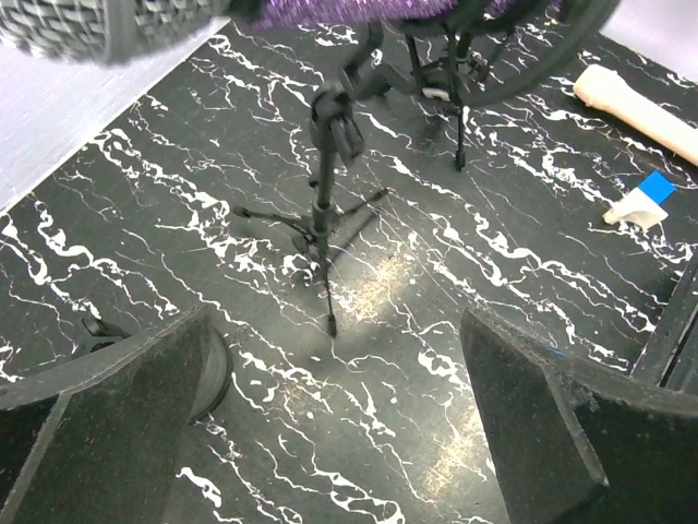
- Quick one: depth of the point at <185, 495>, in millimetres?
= 424
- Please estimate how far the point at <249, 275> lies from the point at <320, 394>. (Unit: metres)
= 0.159
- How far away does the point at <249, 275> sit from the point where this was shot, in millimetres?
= 503
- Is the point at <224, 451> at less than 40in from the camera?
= yep
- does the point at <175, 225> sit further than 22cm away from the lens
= yep
